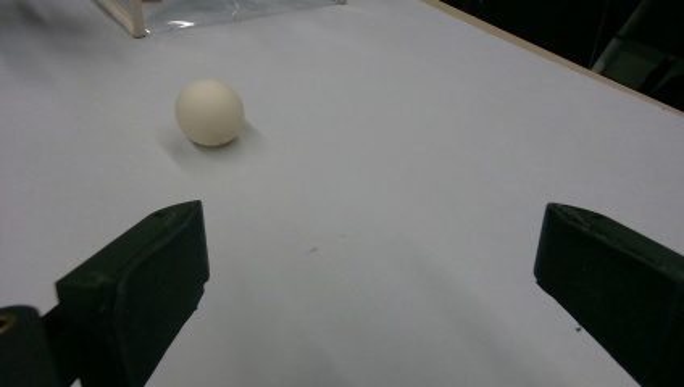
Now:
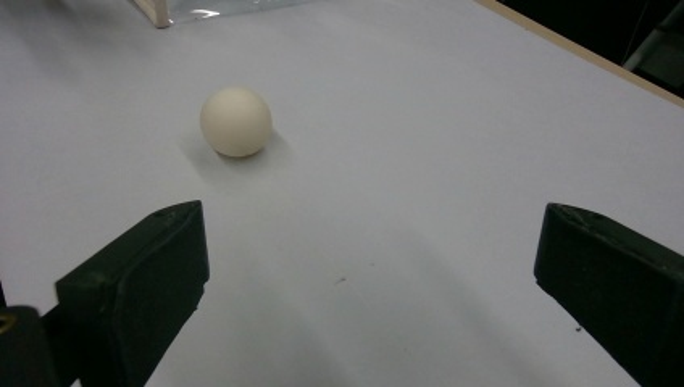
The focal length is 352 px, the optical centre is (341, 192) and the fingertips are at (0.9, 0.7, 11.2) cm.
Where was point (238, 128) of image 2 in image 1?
[211, 117]
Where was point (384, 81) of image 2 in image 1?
[356, 80]
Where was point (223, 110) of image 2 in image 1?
[197, 101]
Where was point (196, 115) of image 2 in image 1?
[170, 108]
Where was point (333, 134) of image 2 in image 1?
[305, 126]
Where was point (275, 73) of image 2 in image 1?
[249, 74]
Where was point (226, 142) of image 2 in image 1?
[200, 131]
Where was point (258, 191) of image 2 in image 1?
[234, 176]
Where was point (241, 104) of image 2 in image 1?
[214, 95]
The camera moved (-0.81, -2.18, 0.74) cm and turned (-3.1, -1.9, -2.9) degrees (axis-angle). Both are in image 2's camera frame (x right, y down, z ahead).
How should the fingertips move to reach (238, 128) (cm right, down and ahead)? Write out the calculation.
Same point in image 1: (211, 117)
Lens distortion: small
With the camera's turn undone = (211, 117) rotated by (3.1, 1.9, 2.9) degrees = (227, 92)
Shift in y = 92 - 128 = -36 px
Pixels from centre = 92 - 192 = -100 px
Depth = (focal length · move down - pixels from centre · move ahead) / shift = (352 · (-2.18) - (-100) · 0.74) / (-36) = (-767.36 - (-74)) / (-36) = -693.36 / (-36) = 19.3 cm
Right of the camera = (x - centre x) · depth / focal length = (238 - 341) · 19.3 / 352 = -5.6 cm
Down from the camera = (y - centre y) · depth / focal length = (128 - 192) · 19.3 / 352 = -3.5 cm
From the fingertips = (right, down, depth) - fingertips = (-5.6, -3.5, 19.3) - (0.9, 0.7, 11.2) = (-6.5, -4.2, 8.1) cm
Between the fingers? no
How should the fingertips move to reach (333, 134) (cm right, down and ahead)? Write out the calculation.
Same point in image 1: (305, 126)
Lens distortion: small
With the camera's turn undone = (305, 126) rotated by (3.1, 1.9, 2.9) degrees = (320, 105)
Shift in y = 105 - 134 = -29 px
Pixels from centre = 105 - 192 = -87 px
Depth = (focal length · move down - pixels from centre · move ahead) / shift = (352 · (-2.18) - (-87) · 0.74) / (-29) = (-767.36 - (-64.38)) / (-29) = -702.98 / (-29) = 24.2 cm
Right of the camera = (x - centre x) · depth / focal length = (333 - 341) · 24.2 / 352 = -0.5 cm
Down from the camera = (y - centre y) · depth / focal length = (134 - 192) · 24.2 / 352 = -4.0 cm
From the fingertips = (right, down, depth) - fingertips = (-0.5, -4.0, 24.2) - (0.9, 0.7, 11.2) = (-1.4, -4.7, 13.0) cm
Between the fingers? no
